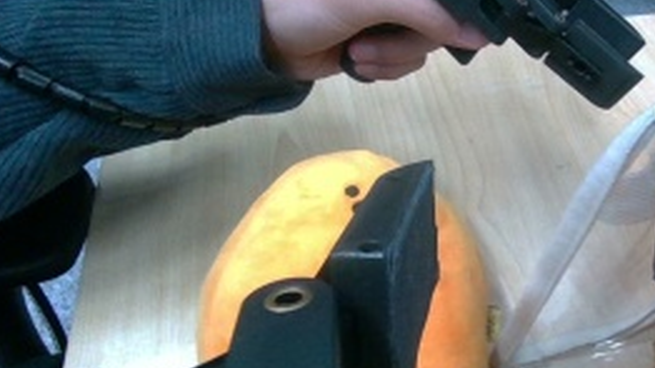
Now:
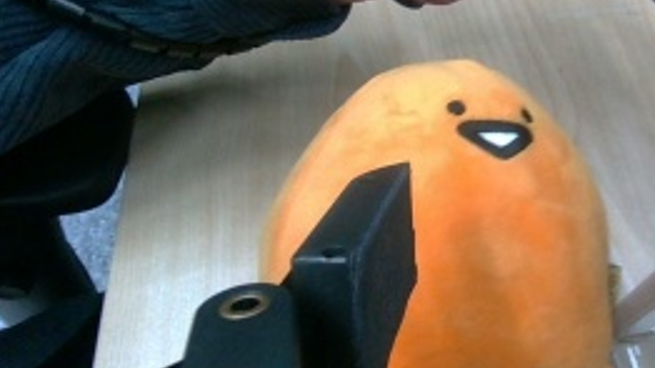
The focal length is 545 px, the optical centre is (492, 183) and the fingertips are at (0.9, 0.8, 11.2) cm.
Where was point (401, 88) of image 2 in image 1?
[310, 177]
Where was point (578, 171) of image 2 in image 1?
[454, 234]
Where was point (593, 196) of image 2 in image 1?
[468, 253]
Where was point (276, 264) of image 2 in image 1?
[210, 319]
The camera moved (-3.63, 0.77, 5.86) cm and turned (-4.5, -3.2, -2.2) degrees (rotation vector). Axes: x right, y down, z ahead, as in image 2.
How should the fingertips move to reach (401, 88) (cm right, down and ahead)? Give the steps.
In image 1: (310, 177)
Lens distortion: small
Corrected for the turn = (310, 177) rotated by (4.5, 3.2, 2.2) degrees = (344, 128)
Shift in x = 344 - 401 = -57 px
Pixels from centre = 344 - 492 = -148 px
Depth = (focal length * move right - pixels from centre * move ahead) / shift = (545 * (-3.63) - (-148) * 5.86) / (-57) = (-1978.35 - (-867.28)) / (-57) = -1111.07 / (-57) = 19.5 cm
Right of the camera = (x - centre x) * depth / focal length = (401 - 492) * 19.5 / 545 = -3.3 cm
Down from the camera = (y - centre y) * depth / focal length = (88 - 183) * 19.5 / 545 = -3.4 cm
Offset = (right, down, depth) - fingertips = (-3.3, -3.4, 19.5) - (0.9, 0.8, 11.2) = (-4.2, -4.2, 8.3) cm
Between the fingers? no
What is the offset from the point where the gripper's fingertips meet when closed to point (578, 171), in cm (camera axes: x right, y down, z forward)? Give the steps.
In image 1: (454, 234)
Lens distortion: small
Corrected for the turn = (454, 234) rotated by (4.5, 3.2, 2.2) degrees = (484, 190)
Shift in x = 484 - 578 = -94 px
Pixels from centre = 484 - 492 = -8 px
Depth = (focal length * move right - pixels from centre * move ahead) / shift = (545 * (-3.63) - (-8) * 5.86) / (-94) = (-1978.35 - (-46.88)) / (-94) = -1931.47 / (-94) = 20.5 cm
Right of the camera = (x - centre x) * depth / focal length = (578 - 492) * 20.5 / 545 = 3.2 cm
Down from the camera = (y - centre y) * depth / focal length = (171 - 183) * 20.5 / 545 = -0.5 cm
Offset = (right, down, depth) - fingertips = (3.2, -0.5, 20.5) - (0.9, 0.8, 11.2) = (2.3, -1.3, 9.3) cm
Between the fingers? no
